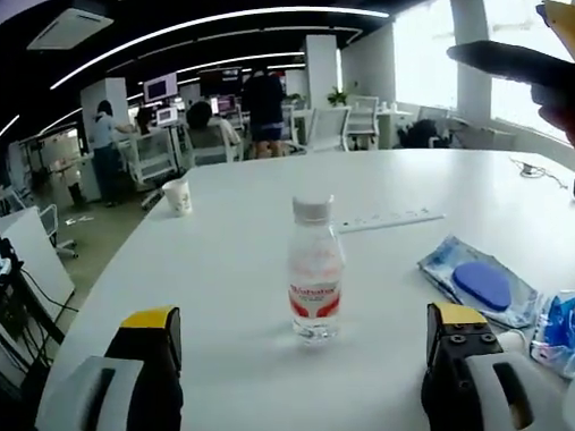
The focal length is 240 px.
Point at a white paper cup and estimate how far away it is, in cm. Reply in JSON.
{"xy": [176, 191], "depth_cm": 53.6}
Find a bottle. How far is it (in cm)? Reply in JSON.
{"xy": [314, 247], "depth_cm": 18.6}
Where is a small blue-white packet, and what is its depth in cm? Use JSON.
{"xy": [453, 253], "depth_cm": 33.4}
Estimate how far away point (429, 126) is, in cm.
227.6
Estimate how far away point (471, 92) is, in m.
2.099
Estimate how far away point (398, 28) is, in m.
3.187
